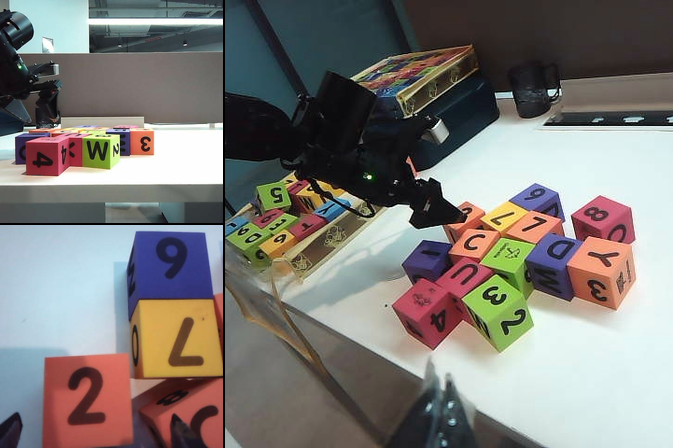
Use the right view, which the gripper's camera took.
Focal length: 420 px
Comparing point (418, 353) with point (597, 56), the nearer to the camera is point (418, 353).
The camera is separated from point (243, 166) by 294cm.
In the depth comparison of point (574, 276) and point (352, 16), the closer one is point (574, 276).
